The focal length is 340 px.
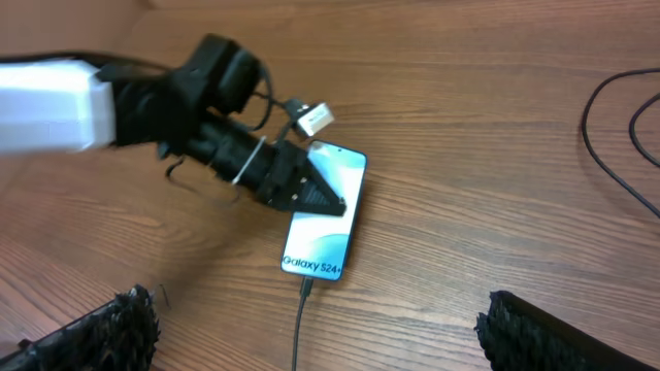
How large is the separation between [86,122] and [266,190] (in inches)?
6.43

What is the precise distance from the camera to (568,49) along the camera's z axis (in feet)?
1.599

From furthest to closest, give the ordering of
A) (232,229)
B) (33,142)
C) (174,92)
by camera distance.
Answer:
1. (232,229)
2. (174,92)
3. (33,142)

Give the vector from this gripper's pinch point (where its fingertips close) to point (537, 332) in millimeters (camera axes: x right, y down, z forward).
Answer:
(47, -2, -22)

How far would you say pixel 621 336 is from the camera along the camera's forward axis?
1.068 feet

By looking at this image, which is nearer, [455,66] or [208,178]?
[455,66]

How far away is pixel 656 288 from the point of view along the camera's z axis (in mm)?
335

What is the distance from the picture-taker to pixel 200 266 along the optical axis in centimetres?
50.0

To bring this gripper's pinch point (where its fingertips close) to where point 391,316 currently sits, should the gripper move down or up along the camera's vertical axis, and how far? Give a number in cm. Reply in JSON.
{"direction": "down", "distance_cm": 12.3}

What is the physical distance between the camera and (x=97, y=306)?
0.522 m

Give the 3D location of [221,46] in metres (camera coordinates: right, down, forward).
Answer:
(-0.103, -0.133, 0.324)

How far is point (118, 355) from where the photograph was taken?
0.078 meters

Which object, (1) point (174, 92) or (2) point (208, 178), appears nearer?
(1) point (174, 92)

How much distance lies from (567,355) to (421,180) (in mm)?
407

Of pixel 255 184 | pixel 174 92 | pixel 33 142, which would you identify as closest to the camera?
pixel 33 142

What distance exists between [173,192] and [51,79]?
37.3cm

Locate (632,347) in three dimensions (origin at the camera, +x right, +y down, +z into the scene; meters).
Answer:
(0.294, 0.158, 0.319)

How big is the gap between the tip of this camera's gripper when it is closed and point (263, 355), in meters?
0.377

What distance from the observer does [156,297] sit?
498mm

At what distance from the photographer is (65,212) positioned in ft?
2.114

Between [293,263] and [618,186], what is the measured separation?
1.280 ft

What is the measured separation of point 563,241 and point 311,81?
45.6cm

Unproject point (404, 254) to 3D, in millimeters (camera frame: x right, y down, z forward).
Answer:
(98, 89, 422)

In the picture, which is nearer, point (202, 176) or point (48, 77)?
point (48, 77)

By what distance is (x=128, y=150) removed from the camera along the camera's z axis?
67.5 cm

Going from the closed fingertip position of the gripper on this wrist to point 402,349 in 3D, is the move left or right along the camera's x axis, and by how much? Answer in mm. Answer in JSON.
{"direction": "right", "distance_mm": 86}

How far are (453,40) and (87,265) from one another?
0.731 metres
